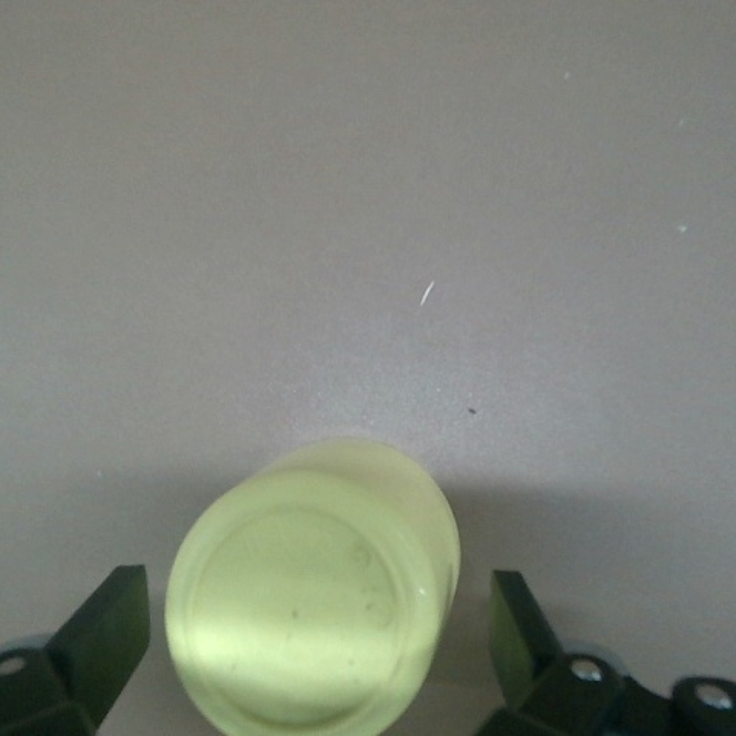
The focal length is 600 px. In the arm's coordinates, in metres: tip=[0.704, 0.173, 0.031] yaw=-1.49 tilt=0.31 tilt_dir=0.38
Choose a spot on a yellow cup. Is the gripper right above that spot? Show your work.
Yellow cup: at (310, 589)
Spot straight below the gripper: (325, 586)
Error right in the image ≈ 0.006 m (measured parallel to the ground, though from here the point appears left of the landing spot)
Error up in the image ≈ 0.009 m
Image right, in the arm's axes = (cos(yaw), sin(yaw)) = (cos(-1.49), sin(-1.49)) = (0.081, -0.997)
Image up, in the arm's axes = (-sin(yaw), cos(yaw)) = (0.997, 0.081)
Move = error right · image right + error up · image up = 0.006 · (0.081, -0.997) + 0.009 · (0.997, 0.081) = (0.009, -0.005) m
Goal = tip + move = (0.704, 0.173) + (0.009, -0.005) = (0.713, 0.168) m
Length of the move = √(0.009² + (-0.005)²) = 0.010 m
Lined up (within 0.02 m)? 0.010 < 0.02, so yes
